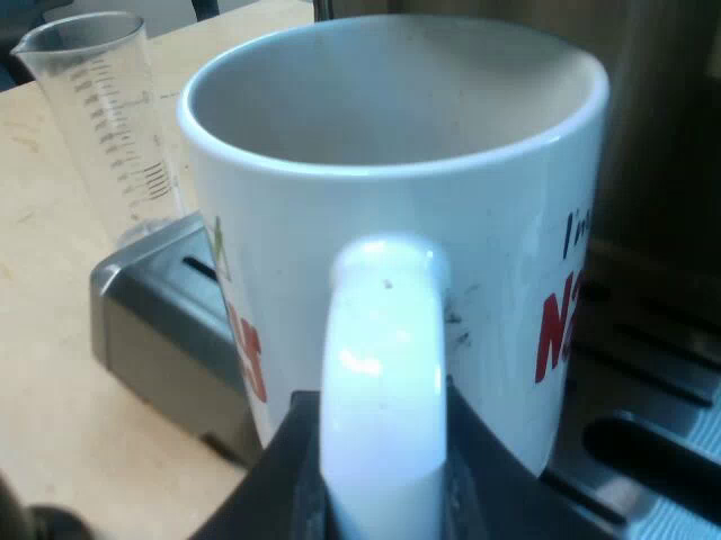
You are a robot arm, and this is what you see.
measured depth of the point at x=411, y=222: 11.7cm
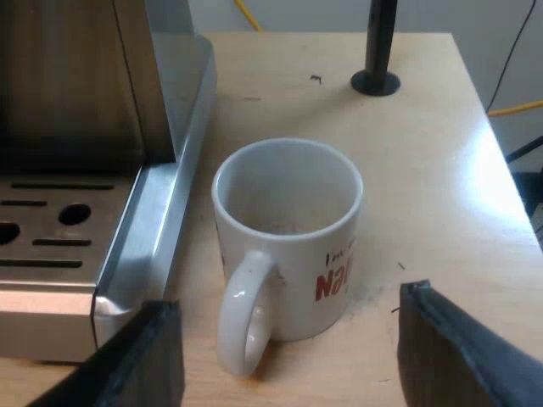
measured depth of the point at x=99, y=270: 28.3cm
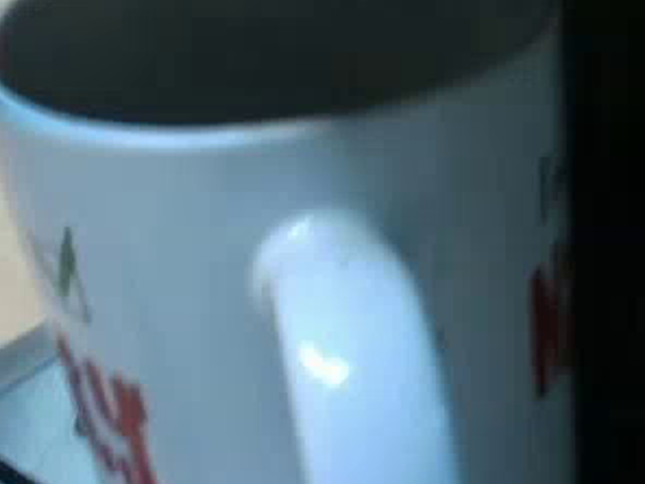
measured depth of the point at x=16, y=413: 26.6cm
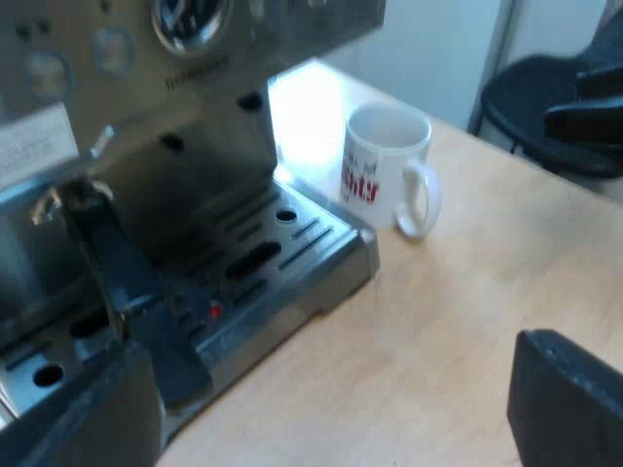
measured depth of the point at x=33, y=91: 22.6cm
